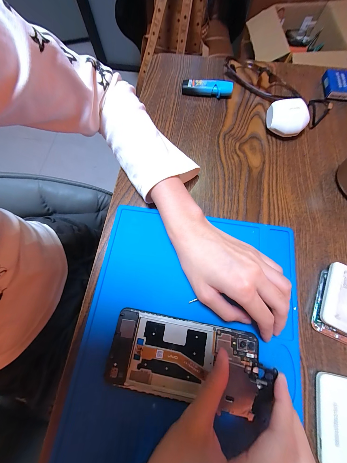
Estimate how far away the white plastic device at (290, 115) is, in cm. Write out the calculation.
Opposite edges: (265, 117), (310, 117)
Actual span across the view ~ 6.6 cm
Span in pixels = 310 - 265 = 45 px
Focal length ~ 180 px
Depth = focal length * actual span / span in pixels = 180 * 6.6 / 45 = 26.4 cm
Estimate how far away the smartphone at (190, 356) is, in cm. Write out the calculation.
Opposite edges: (109, 351), (258, 389)
Actual span across the view ~ 15.8 cm
Span in pixels = sqrt((258 - 109)**2 + (389 - 351)**2) = 154 px
Depth = focal length * actual span / span in pixels = 180 * 15.8 / 154 = 18.5 cm
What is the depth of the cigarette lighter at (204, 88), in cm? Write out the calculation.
Opposite edges: (181, 86), (232, 90)
Actual span across the view ~ 8.6 cm
Span in pixels = sqrt((232 - 181)**2 + (90 - 86)**2) = 51 px
Depth = focal length * actual span / span in pixels = 180 * 8.6 / 51 = 30.4 cm
